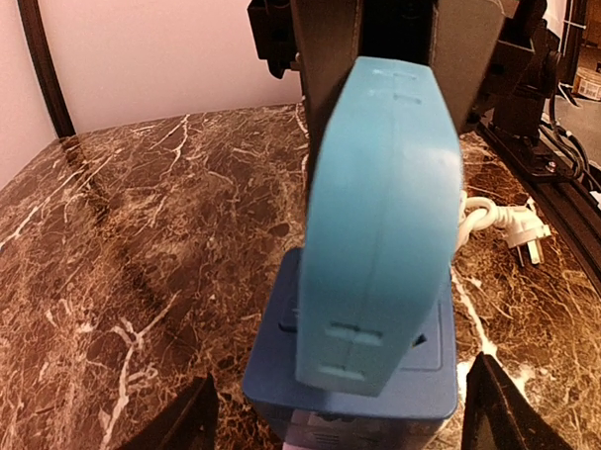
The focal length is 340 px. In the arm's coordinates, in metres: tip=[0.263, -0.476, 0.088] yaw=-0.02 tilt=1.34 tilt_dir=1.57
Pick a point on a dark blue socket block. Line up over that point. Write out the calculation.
Dark blue socket block: at (282, 372)
Spot straight below the gripper: (325, 449)
Gap right in the image ≈ -0.007 m
Gap up in the image ≈ -0.001 m
Image right, in the arm's axes = (cos(yaw), sin(yaw)) = (cos(-0.02), sin(-0.02)) = (1.000, -0.020)
Image up, in the arm's axes = (-sin(yaw), cos(yaw)) = (0.020, 1.000)
Move = gap right × image right + gap up × image up = -0.007 × (1.000, -0.020) + (-0.001) × (0.020, 1.000) = (-0.007, -0.001) m
Goal = tip + move = (0.263, -0.476) + (-0.007, -0.001) = (0.256, -0.477) m
Distance to move = √((-0.007)² + (-0.001)²) = 0.007 m
Lined up before moving (within 0.02 m)? 0.007 < 0.02, so yes
